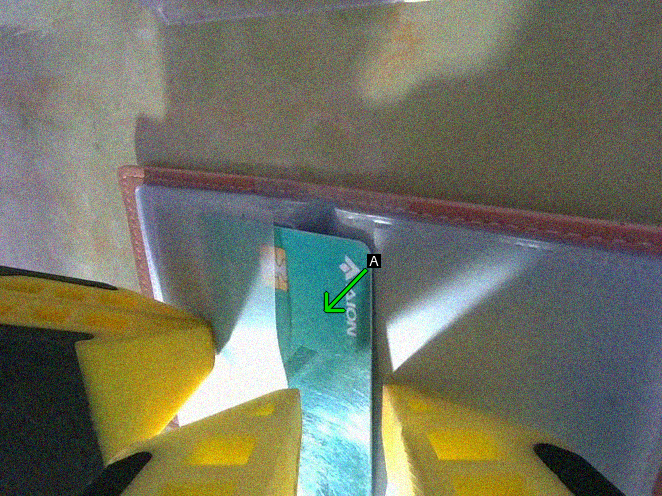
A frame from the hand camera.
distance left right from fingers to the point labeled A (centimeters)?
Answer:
0.4 cm left
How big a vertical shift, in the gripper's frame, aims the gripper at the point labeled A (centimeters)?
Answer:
1.8 cm up
